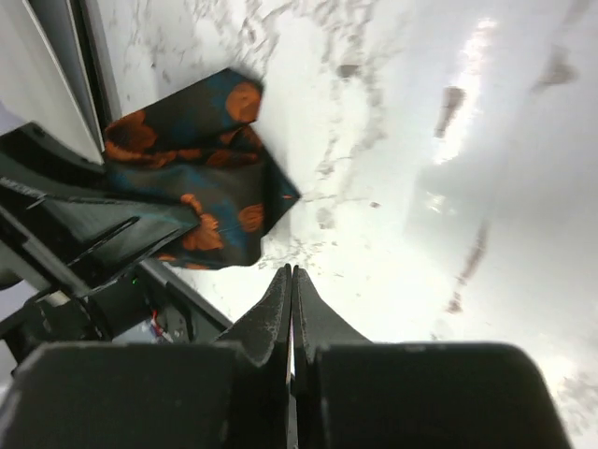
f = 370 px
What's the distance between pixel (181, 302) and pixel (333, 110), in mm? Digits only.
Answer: 318
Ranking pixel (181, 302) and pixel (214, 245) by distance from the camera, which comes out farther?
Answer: pixel (181, 302)
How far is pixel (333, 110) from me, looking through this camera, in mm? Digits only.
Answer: 183
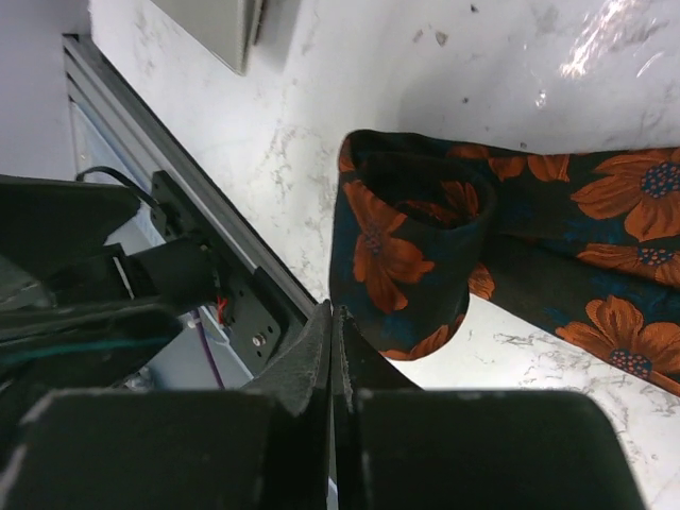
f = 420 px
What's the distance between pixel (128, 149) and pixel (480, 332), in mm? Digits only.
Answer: 396
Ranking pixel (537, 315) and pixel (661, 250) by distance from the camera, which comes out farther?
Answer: pixel (537, 315)
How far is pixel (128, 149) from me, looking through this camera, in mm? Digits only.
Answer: 431
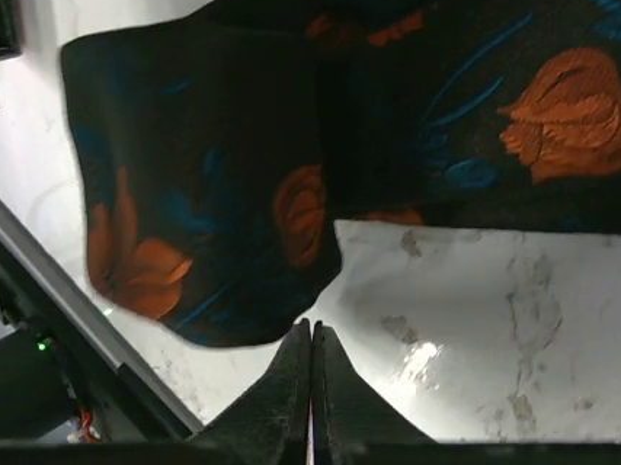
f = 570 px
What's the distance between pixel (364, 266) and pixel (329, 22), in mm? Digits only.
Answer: 57
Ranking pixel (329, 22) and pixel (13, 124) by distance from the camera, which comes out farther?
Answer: pixel (13, 124)
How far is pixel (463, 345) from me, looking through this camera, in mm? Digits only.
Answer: 127
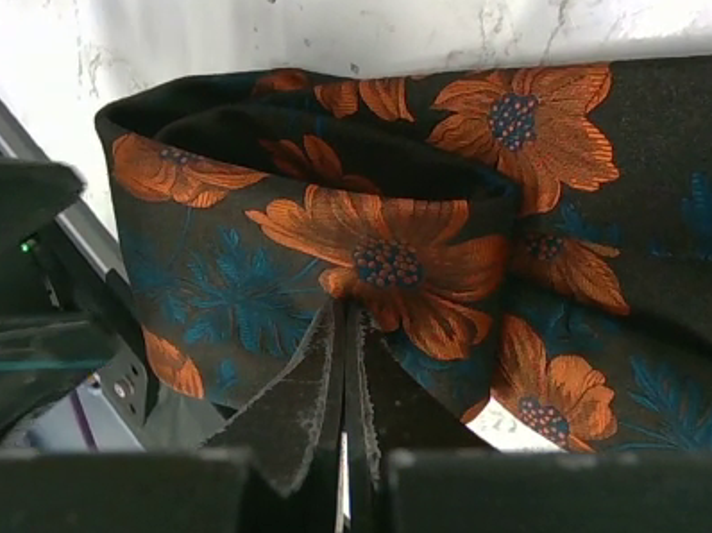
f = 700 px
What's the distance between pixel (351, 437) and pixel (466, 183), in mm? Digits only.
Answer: 64
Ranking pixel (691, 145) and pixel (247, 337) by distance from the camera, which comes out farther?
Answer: pixel (247, 337)
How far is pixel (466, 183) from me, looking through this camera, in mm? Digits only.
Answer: 134
